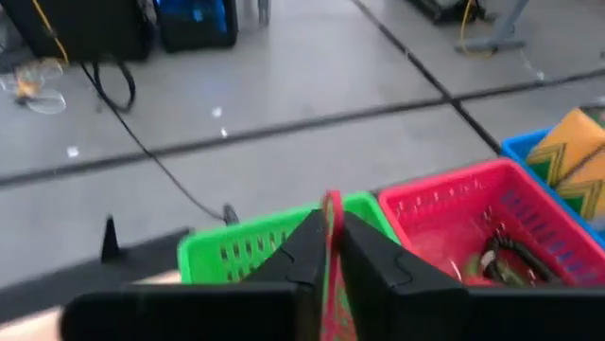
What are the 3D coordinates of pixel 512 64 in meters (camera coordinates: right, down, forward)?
(1.622, -0.845, 2.363)

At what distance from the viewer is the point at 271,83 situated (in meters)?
1.96

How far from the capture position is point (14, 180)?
1363mm

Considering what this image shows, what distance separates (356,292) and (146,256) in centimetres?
72.4

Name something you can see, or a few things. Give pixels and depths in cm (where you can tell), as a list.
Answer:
- thin red rubber band (331,203)
- green basket (247,248): 17.8 cm

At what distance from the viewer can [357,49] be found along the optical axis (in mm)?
2312

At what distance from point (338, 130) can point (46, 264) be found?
56.52 inches

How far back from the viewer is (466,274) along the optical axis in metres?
0.21

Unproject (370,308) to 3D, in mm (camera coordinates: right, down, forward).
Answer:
(15, 31, 71)

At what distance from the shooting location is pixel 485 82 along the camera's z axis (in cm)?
217.2

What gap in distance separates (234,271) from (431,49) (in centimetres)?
266.8

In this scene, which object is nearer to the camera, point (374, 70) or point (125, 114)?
point (125, 114)

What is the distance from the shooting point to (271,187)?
145.0 cm

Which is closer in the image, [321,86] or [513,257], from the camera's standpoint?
[513,257]

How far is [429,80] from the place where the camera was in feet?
7.05

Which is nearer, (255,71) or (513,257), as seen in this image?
(513,257)

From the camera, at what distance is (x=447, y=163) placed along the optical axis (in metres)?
1.64

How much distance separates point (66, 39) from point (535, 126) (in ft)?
9.27
